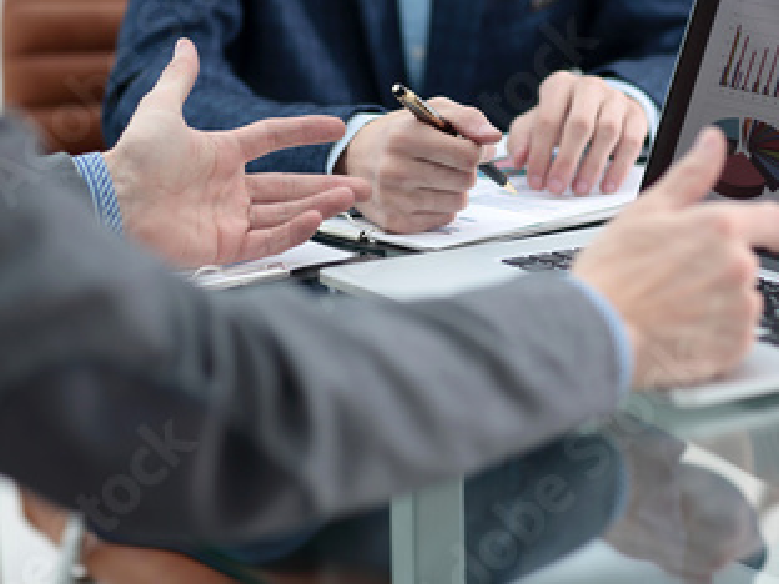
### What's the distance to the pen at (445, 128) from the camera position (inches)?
65.6

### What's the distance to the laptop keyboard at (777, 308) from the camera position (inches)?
54.4

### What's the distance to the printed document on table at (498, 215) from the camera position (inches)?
65.5

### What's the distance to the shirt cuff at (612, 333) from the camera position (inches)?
47.1

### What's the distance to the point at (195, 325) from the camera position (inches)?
43.0

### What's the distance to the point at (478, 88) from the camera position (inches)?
85.0

